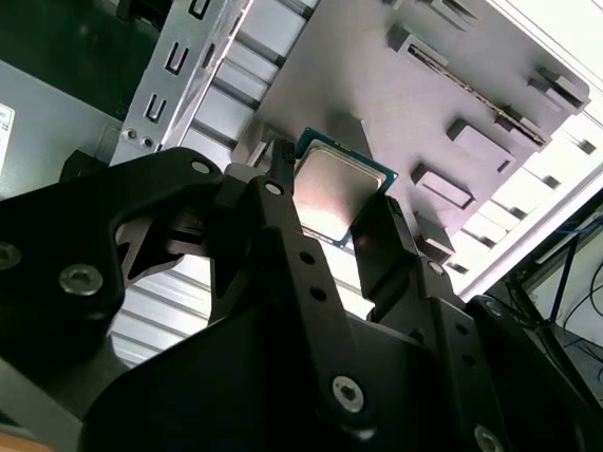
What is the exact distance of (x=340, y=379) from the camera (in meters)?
0.065

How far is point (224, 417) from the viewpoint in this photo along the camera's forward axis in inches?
2.37

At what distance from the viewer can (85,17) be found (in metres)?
0.274

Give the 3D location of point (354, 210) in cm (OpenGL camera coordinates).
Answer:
(2.0, 0.6, -15.5)

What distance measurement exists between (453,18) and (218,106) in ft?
0.606

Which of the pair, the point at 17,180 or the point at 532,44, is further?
the point at 532,44

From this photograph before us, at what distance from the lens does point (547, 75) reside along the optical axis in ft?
1.004

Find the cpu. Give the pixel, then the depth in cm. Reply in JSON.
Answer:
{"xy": [338, 189], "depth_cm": 15.0}

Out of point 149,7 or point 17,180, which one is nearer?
point 149,7

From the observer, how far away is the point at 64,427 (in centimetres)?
5.8

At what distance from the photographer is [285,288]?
0.081 m

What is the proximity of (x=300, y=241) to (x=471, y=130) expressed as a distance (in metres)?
0.283

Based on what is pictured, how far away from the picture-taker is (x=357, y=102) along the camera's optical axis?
12.92 inches

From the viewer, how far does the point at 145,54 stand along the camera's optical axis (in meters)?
0.291

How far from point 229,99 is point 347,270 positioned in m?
0.207

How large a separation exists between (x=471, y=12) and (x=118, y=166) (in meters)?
0.275

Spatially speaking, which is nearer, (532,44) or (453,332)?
(453,332)

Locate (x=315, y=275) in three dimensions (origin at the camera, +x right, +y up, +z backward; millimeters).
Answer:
(3, -10, -85)
